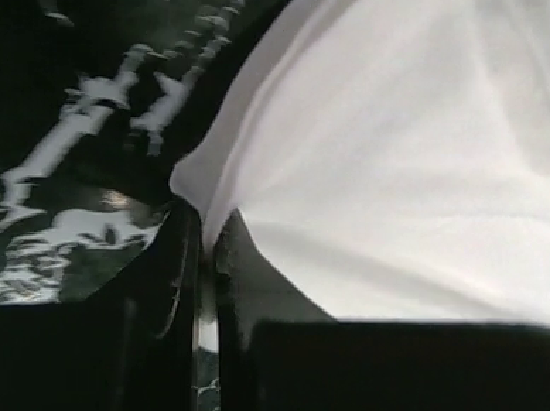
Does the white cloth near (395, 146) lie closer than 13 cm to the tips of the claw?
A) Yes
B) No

A)

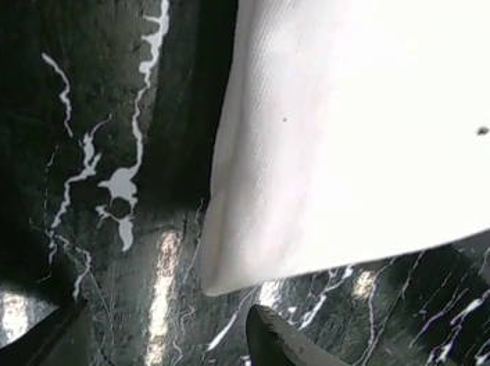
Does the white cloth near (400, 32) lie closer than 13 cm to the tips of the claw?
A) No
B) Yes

B)

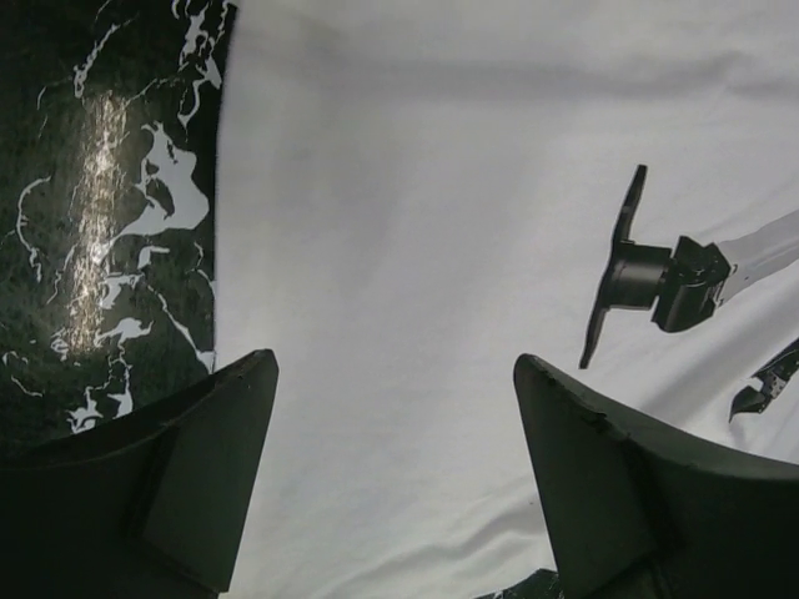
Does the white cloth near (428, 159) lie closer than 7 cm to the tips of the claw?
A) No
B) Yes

A)

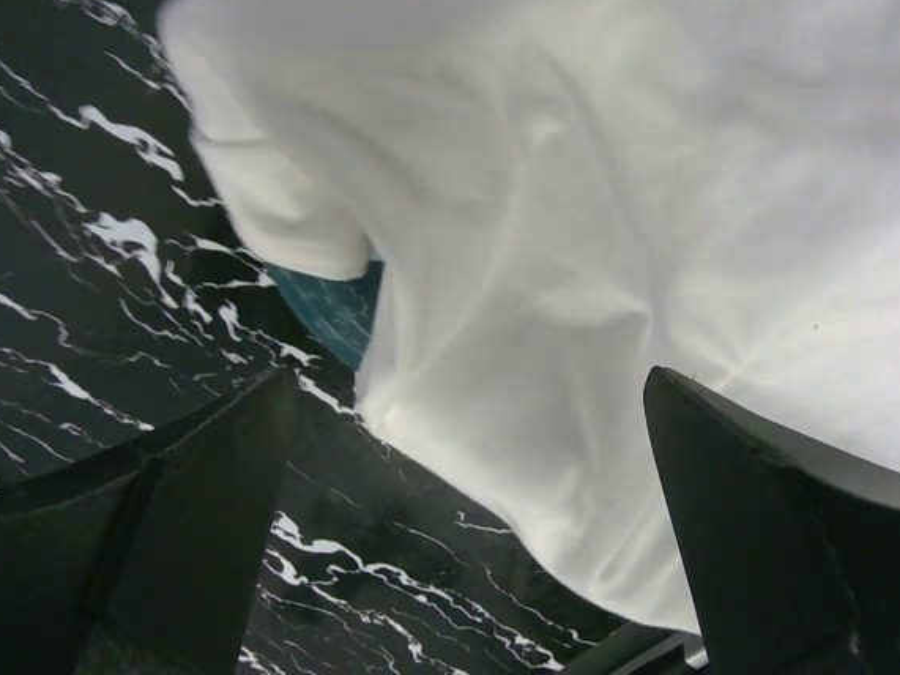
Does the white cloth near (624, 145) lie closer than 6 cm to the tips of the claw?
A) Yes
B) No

B)

